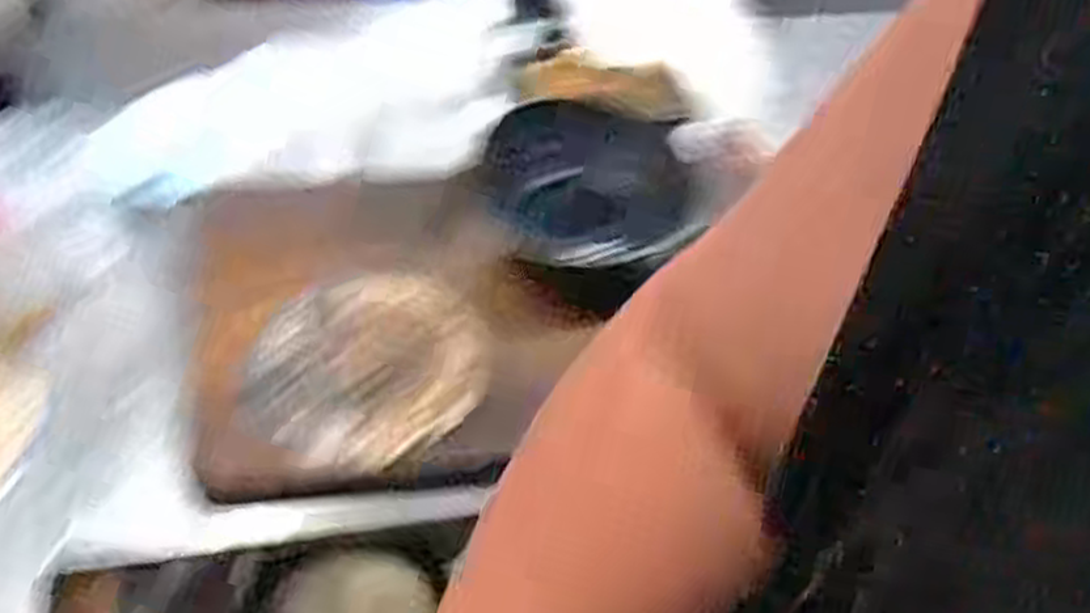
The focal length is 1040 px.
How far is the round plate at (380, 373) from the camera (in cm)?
79.7
